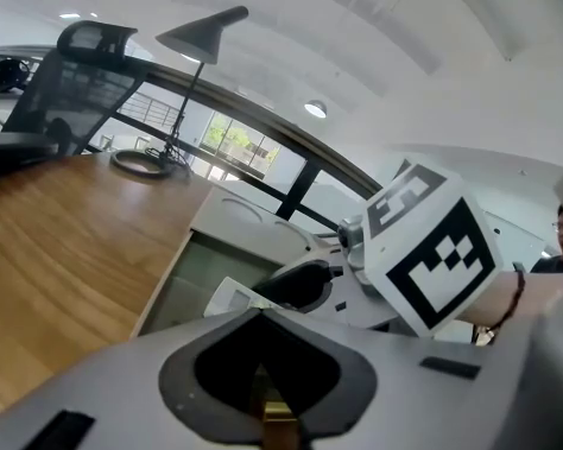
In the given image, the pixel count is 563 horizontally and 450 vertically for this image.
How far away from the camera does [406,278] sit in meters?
0.071

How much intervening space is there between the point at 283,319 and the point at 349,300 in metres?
0.045

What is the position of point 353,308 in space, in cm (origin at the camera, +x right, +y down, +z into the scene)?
(4.4, 4.9, 10.1)

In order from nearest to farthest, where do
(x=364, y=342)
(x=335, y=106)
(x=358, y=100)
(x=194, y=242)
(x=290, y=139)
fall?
(x=364, y=342) → (x=194, y=242) → (x=290, y=139) → (x=358, y=100) → (x=335, y=106)

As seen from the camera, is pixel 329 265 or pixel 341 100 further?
pixel 341 100

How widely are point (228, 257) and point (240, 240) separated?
4.0 centimetres

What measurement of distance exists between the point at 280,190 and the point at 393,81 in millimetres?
3852

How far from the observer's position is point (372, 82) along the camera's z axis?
2895mm

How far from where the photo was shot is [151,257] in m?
0.160

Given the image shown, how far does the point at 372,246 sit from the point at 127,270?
197mm

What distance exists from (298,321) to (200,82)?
0.652 metres

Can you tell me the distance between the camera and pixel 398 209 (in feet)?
0.310

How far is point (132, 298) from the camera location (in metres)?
0.112

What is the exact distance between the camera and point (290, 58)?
3.187 m

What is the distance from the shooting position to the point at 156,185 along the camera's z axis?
29.0cm

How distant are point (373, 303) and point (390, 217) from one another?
0.049m

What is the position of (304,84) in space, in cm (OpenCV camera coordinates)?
(68.7, -352.2, 387.7)

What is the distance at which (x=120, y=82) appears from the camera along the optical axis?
32.5cm

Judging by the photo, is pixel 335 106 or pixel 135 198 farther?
pixel 335 106

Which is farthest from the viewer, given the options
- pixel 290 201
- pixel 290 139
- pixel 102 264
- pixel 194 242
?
pixel 290 201

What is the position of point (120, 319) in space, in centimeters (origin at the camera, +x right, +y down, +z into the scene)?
(-11.7, 7.3, 9.2)

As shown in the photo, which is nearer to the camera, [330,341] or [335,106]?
[330,341]

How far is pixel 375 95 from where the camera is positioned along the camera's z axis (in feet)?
10.378
